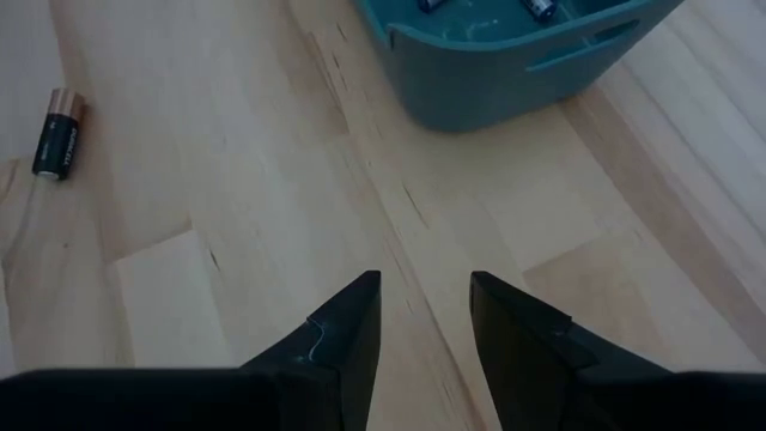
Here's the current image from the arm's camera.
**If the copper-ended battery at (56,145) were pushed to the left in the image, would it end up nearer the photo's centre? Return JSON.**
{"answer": "no"}

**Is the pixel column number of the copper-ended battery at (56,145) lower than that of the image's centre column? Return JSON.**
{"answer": "yes"}

